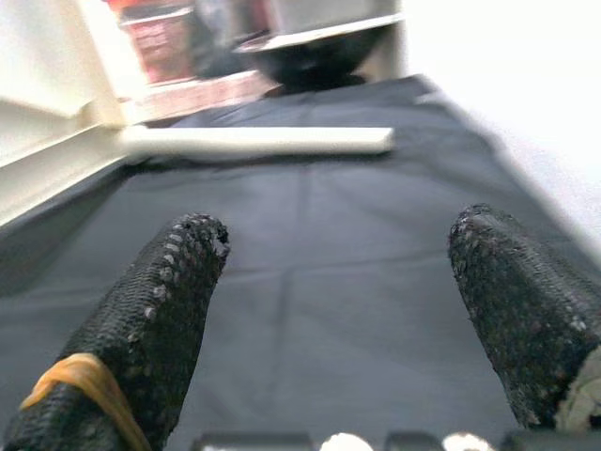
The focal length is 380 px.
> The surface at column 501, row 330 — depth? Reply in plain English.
The distance between the lens and the surface at column 501, row 330 is 0.073 metres.
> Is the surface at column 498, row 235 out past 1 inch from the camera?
Yes
